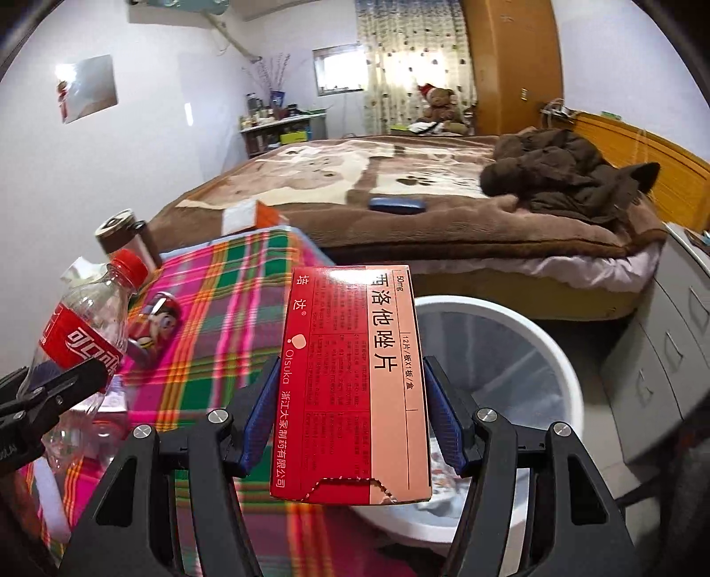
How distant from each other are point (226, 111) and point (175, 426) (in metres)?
2.474

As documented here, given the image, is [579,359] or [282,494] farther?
[579,359]

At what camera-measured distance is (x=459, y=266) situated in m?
0.535

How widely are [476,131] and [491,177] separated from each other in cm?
180.5

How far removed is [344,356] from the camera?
108mm

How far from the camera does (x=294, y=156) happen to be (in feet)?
4.346

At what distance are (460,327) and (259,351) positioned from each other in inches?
8.55

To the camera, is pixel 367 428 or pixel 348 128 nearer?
pixel 367 428

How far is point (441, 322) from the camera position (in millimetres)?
292

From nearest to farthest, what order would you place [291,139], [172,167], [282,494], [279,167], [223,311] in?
[282,494]
[223,311]
[279,167]
[172,167]
[291,139]

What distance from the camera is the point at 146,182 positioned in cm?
121.6

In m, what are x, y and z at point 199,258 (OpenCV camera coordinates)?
(-0.259, -0.066, 0.426)

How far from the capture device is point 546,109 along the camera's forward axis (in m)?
1.045

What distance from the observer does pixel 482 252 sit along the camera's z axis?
0.512 meters

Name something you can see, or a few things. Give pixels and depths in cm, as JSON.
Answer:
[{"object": "bed", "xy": [399, 187], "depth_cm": 78.1}, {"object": "white bin", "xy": [564, 373], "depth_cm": 18.6}]

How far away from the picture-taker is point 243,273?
1.232 ft

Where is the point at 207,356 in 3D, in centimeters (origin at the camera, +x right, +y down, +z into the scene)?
(-14.9, 6.3, 25.9)
